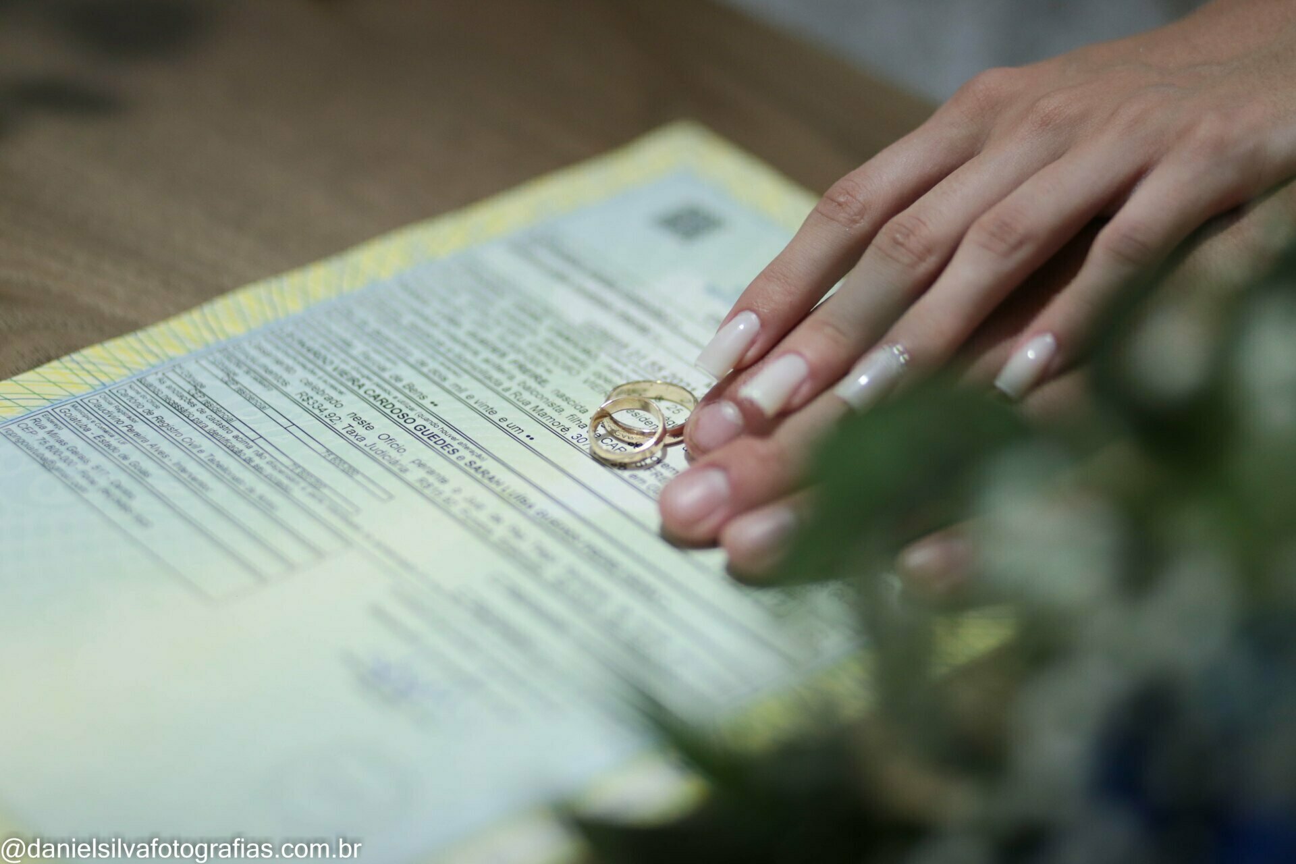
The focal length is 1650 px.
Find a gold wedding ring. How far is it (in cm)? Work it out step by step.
Position in the image: (656, 395)
Endpoints: (608, 421), (696, 397)
Size in pixels = sqrt((696 - 608)^2 + (421 - 397)^2) = 91 px
True size: about 2.1 cm
Depth = focal length * true size / size in pixels = 1650 * 2.1 / 91 = 38.1 cm
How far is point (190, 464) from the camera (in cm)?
35.2
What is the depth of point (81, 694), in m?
0.31
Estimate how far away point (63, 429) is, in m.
0.36
